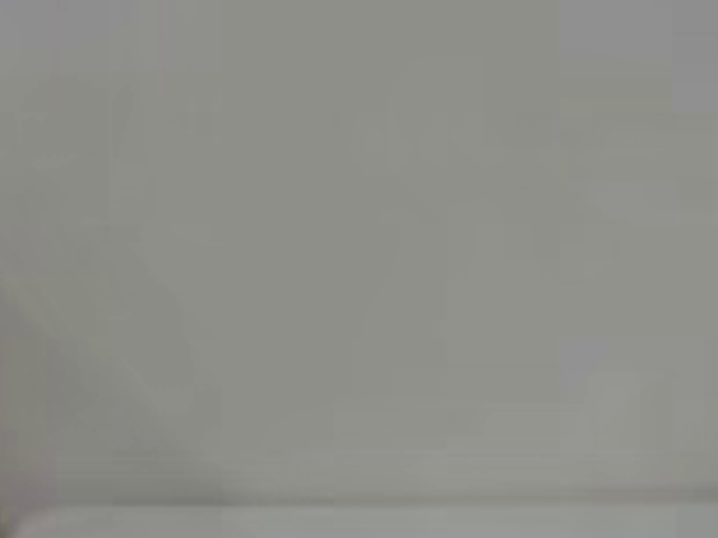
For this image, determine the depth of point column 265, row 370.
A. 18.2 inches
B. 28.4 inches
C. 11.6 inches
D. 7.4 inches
B. 28.4 inches
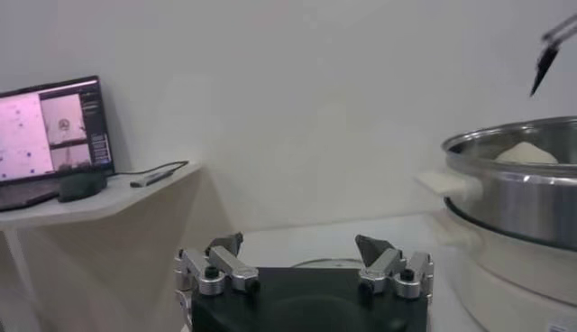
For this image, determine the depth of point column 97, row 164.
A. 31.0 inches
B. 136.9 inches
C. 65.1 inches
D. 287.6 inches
A. 31.0 inches
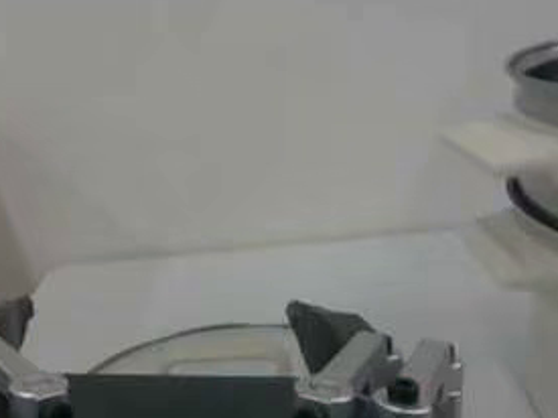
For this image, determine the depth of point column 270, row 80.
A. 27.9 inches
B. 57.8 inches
A. 27.9 inches
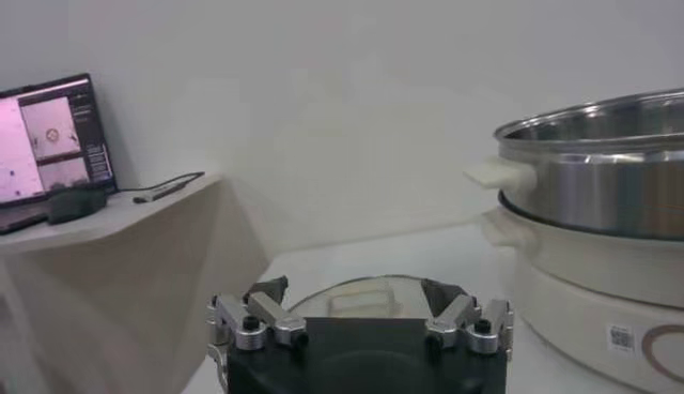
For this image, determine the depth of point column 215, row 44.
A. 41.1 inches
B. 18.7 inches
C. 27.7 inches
C. 27.7 inches
